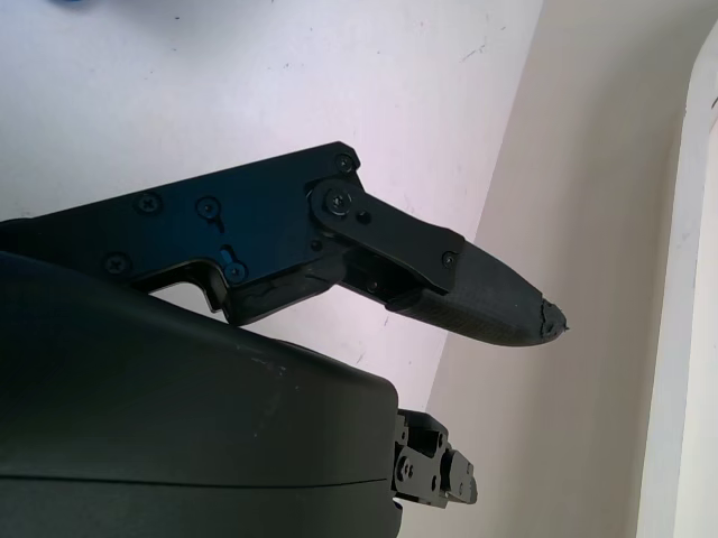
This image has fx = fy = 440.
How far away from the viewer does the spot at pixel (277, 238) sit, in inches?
3.2 in.
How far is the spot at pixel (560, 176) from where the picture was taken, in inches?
28.7 in.
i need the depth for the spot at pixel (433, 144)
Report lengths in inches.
17.9 in.
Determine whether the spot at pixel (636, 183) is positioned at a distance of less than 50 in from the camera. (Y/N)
Y.
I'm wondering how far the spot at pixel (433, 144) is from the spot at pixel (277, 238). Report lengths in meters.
0.403 m.
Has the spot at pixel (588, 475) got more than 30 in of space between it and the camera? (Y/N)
N.
